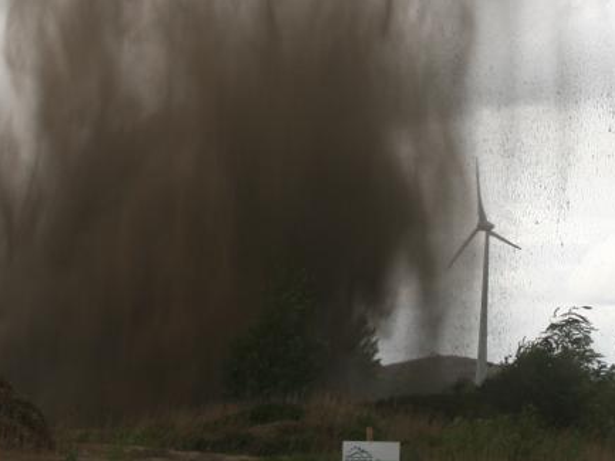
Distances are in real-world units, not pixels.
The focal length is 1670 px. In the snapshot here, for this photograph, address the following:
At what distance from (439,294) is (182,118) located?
11.8m

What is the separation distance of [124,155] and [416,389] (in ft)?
47.5

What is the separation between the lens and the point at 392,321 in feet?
209

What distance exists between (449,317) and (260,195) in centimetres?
858

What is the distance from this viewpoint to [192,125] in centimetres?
6286

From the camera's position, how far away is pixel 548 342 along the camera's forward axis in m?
59.5

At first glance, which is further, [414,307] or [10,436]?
[414,307]

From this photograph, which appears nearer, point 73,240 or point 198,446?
point 198,446

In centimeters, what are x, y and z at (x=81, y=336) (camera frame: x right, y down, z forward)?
(-844, 398, 6238)

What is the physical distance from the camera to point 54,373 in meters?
62.0

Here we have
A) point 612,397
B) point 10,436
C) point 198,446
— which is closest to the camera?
point 10,436

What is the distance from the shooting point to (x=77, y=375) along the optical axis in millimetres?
61502

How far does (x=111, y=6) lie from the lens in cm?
6386

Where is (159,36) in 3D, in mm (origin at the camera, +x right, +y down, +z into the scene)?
(-5613, -7395, 63373)

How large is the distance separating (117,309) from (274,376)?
9.30 metres

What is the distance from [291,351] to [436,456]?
2355 centimetres

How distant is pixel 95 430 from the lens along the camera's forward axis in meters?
48.9

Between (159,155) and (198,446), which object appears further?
(159,155)

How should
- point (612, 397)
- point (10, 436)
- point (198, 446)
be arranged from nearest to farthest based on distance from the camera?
point (10, 436) → point (198, 446) → point (612, 397)

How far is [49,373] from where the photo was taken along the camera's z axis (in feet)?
204

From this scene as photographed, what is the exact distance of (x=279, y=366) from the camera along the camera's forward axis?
55.4m

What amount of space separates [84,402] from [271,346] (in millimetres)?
8039

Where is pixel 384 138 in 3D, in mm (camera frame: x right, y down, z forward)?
(2932, -3530, 63658)
